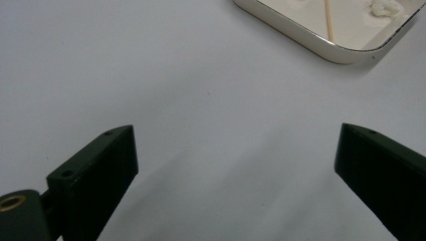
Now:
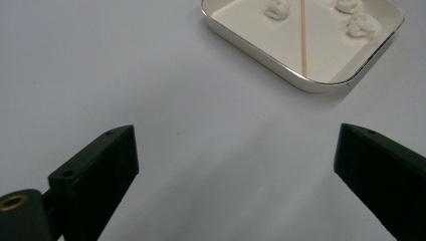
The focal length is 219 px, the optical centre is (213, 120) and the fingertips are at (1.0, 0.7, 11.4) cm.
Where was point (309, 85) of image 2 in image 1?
[336, 52]
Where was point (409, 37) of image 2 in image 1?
out of view
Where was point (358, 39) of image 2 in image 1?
[381, 18]
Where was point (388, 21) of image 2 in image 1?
[408, 4]
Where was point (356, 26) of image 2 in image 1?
[380, 5]
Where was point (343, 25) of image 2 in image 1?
[365, 5]
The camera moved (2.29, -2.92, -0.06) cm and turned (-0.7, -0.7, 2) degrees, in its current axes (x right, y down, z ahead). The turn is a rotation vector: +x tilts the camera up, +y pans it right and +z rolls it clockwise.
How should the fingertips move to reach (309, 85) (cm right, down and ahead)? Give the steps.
In image 1: (336, 52)
Lens distortion: small
Corrected for the turn = (336, 52) rotated by (0.7, 0.7, -2) degrees = (338, 44)
Disparity in y = 44 - 85 = -41 px
Pixels from centre = 44 - 120 = -76 px
Depth = (focal length × move down - pixels from centre × move ahead) / disparity = (219 × (-2.92) - (-76) × (-0.06)) / (-41) = (-639.48 - 4.56) / (-41) = -644.04 / (-41) = 15.7 cm
Right of the camera = (x - centre x) × depth / focal length = (309 - 213) × 15.7 / 219 = 6.9 cm
Down from the camera = (y - centre y) × depth / focal length = (85 - 120) × 15.7 / 219 = -2.5 cm
Offset = (right, down, depth) - fingertips = (6.9, -2.5, 15.7) - (1.0, 0.7, 11.4) = (5.9, -3.2, 4.3) cm
If I closed now, would that point be between the fingertips? no
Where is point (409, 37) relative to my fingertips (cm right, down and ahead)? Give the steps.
In image 1: out of view, so can't triangulate
Estimated depth ≈ 21.1 cm
Right of the camera ≈ 19.1 cm
Down from the camera ≈ -8.1 cm
Offset = (right, down, depth) - fingertips = (19.1, -8.1, 21.1) - (1.0, 0.7, 11.4) = (18.1, -8.8, 9.7) cm
If I closed now, would that point be between the fingertips? no
